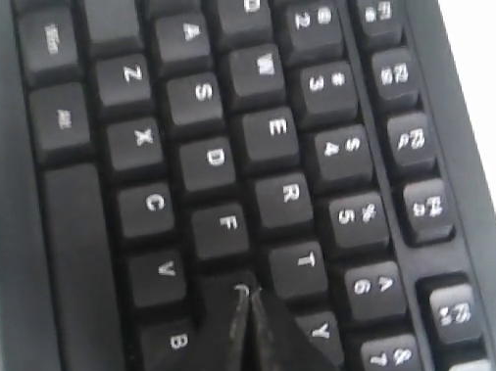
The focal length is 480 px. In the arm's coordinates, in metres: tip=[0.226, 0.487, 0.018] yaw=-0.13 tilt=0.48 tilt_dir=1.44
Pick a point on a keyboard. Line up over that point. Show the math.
Keyboard: at (173, 144)
Spot straight below the gripper: (248, 345)
Error right in the picture ≈ -0.022 m
Error up in the picture ≈ 0.056 m
Picture right, in the arm's axes = (cos(yaw), sin(yaw)) = (cos(-0.13), sin(-0.13)) = (0.992, -0.130)
Picture up, in the arm's axes = (-sin(yaw), cos(yaw)) = (0.130, 0.992)
Move = error right × picture right + error up × picture up = -0.022 × (0.992, -0.130) + 0.056 × (0.130, 0.992) = (-0.015, 0.058) m
Goal = tip + move = (0.226, 0.487) + (-0.015, 0.058) = (0.211, 0.545) m
Length of the move = √((-0.015)² + 0.058²) = 0.060 m
Already lined up (within 0.02 m)? 0.060 ≥ 0.02, so no
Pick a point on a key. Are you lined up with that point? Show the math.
Key: at (88, 315)
Spot straight below the gripper: (248, 345)
Error right in the picture ≈ -0.043 m
Error up in the picture ≈ 0.006 m
Picture right, in the arm's axes = (cos(yaw), sin(yaw)) = (cos(-0.13), sin(-0.13)) = (0.992, -0.130)
Picture up, in the arm's axes = (-sin(yaw), cos(yaw)) = (0.130, 0.992)
Move = error right × picture right + error up × picture up = -0.043 × (0.992, -0.130) + 0.006 × (0.130, 0.992) = (-0.042, 0.012) m
Goal = tip + move = (0.226, 0.487) + (-0.042, 0.012) = (0.184, 0.499) m
Length of the move = √((-0.042)² + 0.012²) = 0.044 m
Lined up (within 0.02 m)? 0.044 ≥ 0.02, so no
